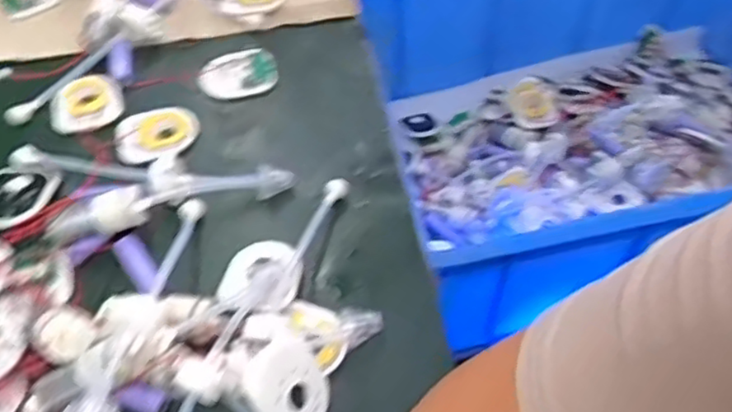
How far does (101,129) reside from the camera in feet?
1.728

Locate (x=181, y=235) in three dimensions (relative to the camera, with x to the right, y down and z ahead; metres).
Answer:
(-0.129, 0.021, 0.462)

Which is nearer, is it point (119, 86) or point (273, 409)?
point (273, 409)

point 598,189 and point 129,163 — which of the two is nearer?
point 129,163

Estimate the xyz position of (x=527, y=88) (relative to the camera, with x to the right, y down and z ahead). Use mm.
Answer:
(209, -153, 856)

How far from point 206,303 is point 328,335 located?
0.081m

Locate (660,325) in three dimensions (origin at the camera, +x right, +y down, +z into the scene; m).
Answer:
(0.097, 0.039, 0.217)

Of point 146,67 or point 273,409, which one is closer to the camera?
point 273,409

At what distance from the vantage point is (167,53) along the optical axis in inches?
22.73

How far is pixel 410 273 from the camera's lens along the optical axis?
0.459 m

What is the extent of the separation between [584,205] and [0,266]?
0.539 m

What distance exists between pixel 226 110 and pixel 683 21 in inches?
26.79

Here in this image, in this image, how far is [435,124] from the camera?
0.868m

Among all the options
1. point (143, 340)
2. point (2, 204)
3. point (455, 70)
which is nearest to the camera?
point (143, 340)

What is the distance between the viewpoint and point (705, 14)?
889 millimetres

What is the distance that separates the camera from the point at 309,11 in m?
0.607

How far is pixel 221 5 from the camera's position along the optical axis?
598mm

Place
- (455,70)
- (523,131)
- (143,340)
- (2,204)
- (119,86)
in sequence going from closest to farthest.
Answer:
(143,340), (2,204), (119,86), (523,131), (455,70)

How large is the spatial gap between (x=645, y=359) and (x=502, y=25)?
0.741m

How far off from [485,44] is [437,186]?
0.256 metres

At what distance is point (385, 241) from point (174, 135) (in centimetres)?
19.1

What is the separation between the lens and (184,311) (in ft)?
1.355

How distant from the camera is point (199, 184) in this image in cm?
47.3
